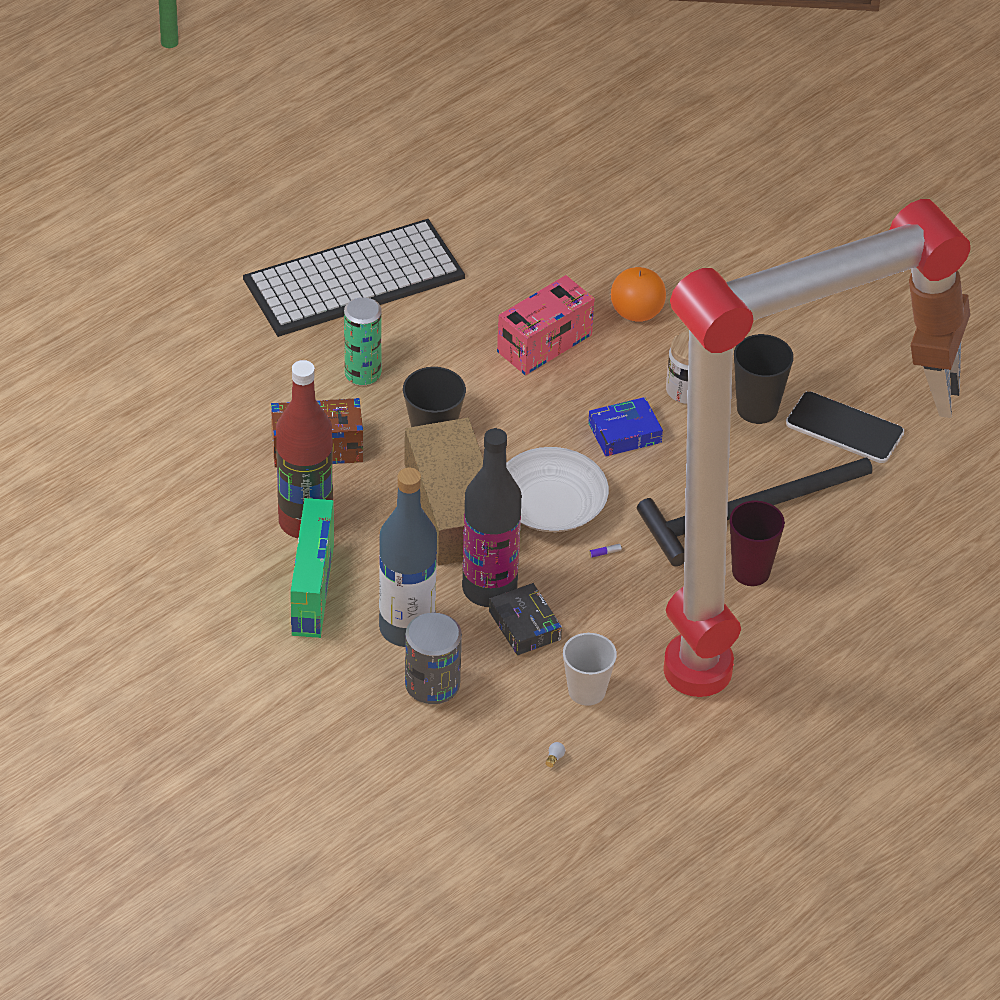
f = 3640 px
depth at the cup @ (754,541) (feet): 16
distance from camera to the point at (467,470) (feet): 17
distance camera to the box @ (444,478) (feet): 16
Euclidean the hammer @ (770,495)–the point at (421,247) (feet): 2
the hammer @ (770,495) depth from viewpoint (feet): 17
